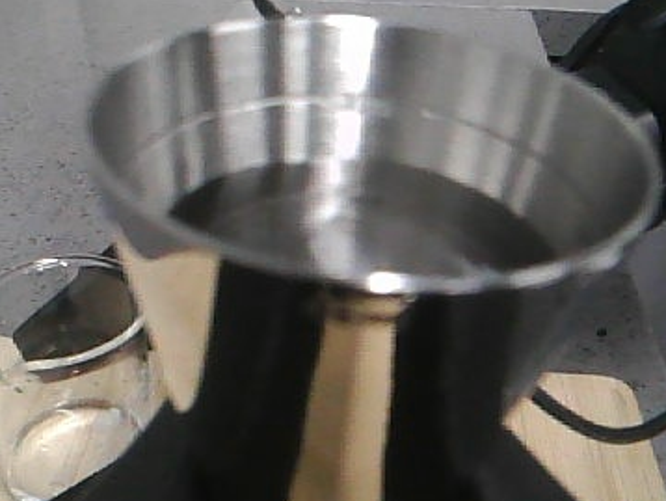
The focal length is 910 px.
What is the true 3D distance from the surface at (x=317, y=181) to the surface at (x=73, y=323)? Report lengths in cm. approximately 18.8 cm
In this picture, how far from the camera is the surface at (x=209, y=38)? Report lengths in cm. approximately 8.6 cm
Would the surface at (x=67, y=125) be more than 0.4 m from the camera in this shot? yes
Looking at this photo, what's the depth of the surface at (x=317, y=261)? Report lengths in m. approximately 0.091 m
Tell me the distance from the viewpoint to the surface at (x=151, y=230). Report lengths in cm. approximately 6.0 cm
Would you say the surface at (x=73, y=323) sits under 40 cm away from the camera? yes
